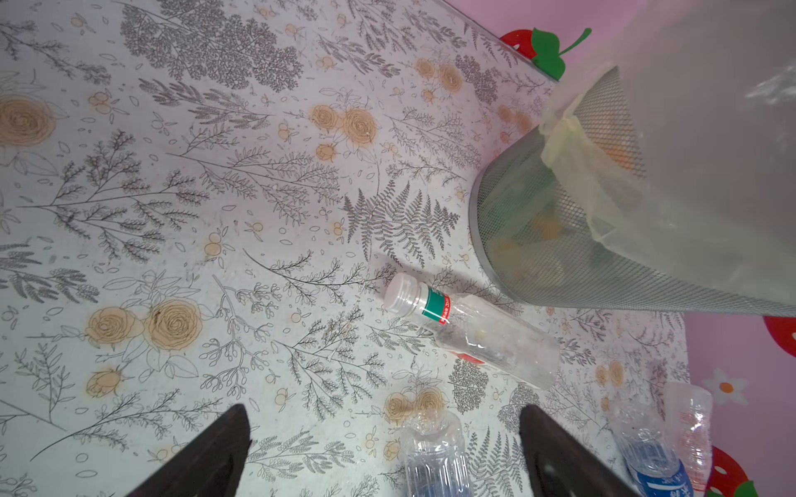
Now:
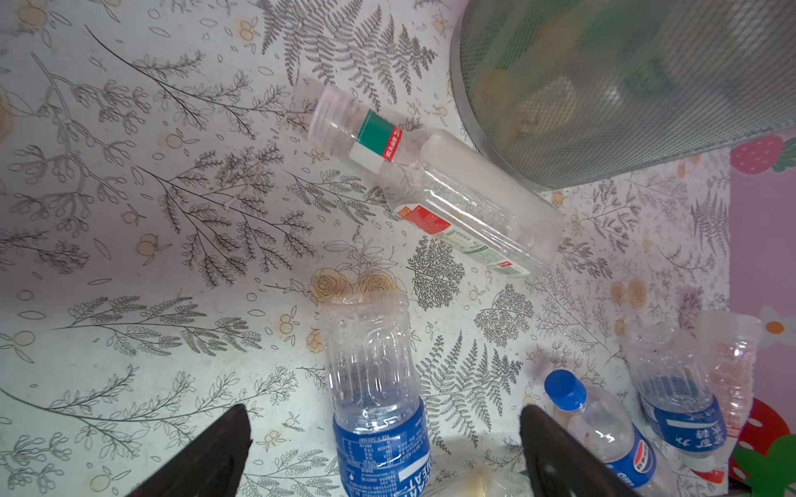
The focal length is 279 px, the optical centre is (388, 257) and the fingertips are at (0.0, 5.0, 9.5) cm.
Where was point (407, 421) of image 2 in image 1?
out of view
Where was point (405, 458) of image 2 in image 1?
out of view
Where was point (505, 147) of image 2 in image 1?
[512, 283]
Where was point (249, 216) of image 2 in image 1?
[343, 363]
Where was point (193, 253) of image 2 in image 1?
[309, 397]
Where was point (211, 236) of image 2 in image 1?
[320, 382]
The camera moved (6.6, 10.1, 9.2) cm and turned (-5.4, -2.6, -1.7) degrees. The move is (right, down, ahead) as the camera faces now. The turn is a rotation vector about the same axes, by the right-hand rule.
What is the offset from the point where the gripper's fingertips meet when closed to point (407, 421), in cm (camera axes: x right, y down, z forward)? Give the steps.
Same point in image 1: out of view, so can't triangulate
Depth by eye ≈ 17.3 cm
Right of the camera ≈ 1.2 cm
Down from the camera ≈ 9.5 cm
From the fingertips = (right, down, depth) − fingertips = (1.2, 9.5, 17.3) − (0.0, 5.0, 9.5) = (1.2, 4.5, 7.8) cm
Would the fingertips close on that exact spot? no
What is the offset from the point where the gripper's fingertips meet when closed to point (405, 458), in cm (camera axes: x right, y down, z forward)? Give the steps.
Same point in image 1: out of view, so can't triangulate
Depth by eye ≈ 16.8 cm
Right of the camera ≈ 1.0 cm
Down from the camera ≈ 11.3 cm
From the fingertips = (right, down, depth) − fingertips = (1.0, 11.3, 16.8) − (0.0, 5.0, 9.5) = (1.0, 6.3, 7.3) cm
Would the fingertips close on that exact spot? no
